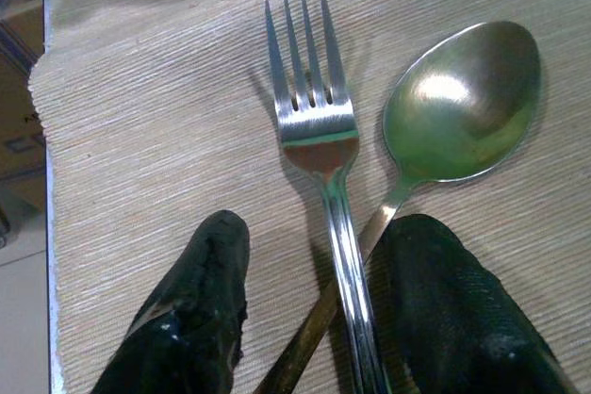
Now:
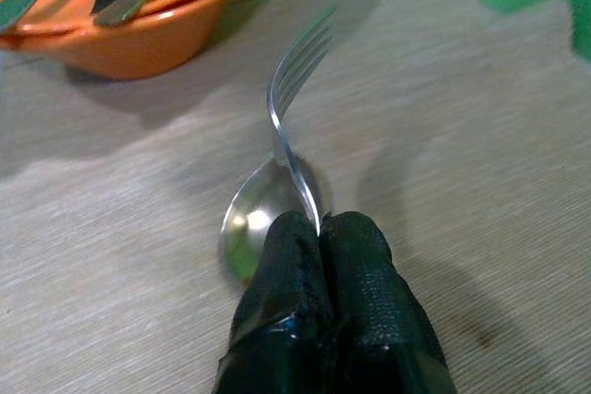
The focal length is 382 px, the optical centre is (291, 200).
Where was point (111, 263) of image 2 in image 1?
[198, 109]
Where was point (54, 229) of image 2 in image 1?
[130, 72]
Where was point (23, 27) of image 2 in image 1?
out of view
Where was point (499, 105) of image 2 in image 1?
out of view
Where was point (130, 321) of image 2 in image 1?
[224, 172]
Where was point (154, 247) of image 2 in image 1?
[248, 93]
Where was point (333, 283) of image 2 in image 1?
on the gripper
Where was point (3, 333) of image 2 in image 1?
[85, 176]
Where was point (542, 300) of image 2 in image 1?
out of view
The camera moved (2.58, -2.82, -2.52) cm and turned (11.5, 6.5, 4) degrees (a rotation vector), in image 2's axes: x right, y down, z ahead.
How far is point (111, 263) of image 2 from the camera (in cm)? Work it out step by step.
In image 1: (198, 109)
Lens distortion: small
Without the rotation = (198, 109) rotated by (-11.5, -6.5, -4) degrees = (150, 194)
Parallax in y = 194 - 263 = -69 px
Pixels from centre = 194 - 200 = -6 px
Depth = (focal length * move down - pixels from centre * move ahead) / parallax = (382 * (-2.82) - (-6) * (-2.52)) / (-69) = (-1077.24 - 15.12) / (-69) = -1092.36 / (-69) = 15.8 cm
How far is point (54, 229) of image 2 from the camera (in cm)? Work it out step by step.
In image 1: (130, 72)
Lens distortion: small
Without the rotation = (130, 72) rotated by (-11.5, -6.5, -4) degrees = (78, 161)
Parallax in y = 161 - 229 = -68 px
Pixels from centre = 161 - 200 = -39 px
Depth = (focal length * move down - pixels from centre * move ahead) / parallax = (382 * (-2.82) - (-39) * (-2.52)) / (-68) = (-1077.24 - 98.28) / (-68) = -1175.52 / (-68) = 17.3 cm
